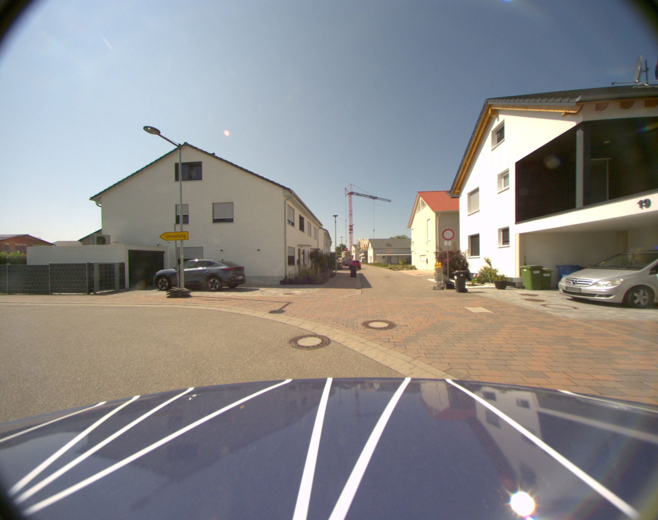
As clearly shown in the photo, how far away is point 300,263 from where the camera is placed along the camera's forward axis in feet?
63.5

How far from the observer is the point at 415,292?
11489 mm

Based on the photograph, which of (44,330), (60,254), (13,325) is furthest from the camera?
(60,254)

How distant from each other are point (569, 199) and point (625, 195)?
2.10 m

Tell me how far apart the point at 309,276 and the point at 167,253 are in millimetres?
9459

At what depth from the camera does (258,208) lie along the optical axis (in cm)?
1463

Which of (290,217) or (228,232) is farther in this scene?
(290,217)

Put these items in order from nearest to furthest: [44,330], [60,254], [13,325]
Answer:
[44,330] → [13,325] → [60,254]

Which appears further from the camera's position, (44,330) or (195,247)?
(195,247)

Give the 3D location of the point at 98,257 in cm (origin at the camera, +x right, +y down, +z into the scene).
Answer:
(-1254, -26, 1251)

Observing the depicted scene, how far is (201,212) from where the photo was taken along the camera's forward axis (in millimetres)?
15037

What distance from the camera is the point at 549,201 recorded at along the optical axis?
34.8 feet

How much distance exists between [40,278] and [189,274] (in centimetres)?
702

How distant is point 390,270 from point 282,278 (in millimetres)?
20339

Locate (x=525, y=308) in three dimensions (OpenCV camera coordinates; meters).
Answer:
(5.98, 1.41, 7.07)

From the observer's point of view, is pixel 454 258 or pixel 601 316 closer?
pixel 601 316

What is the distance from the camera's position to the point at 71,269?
10.8 m

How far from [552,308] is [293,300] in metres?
8.57

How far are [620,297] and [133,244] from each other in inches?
912

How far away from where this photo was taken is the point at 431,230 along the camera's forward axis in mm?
23269

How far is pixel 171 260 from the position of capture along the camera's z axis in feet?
50.2

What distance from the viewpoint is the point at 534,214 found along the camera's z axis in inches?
421

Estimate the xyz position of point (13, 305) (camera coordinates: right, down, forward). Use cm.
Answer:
(-1259, 171, 917)
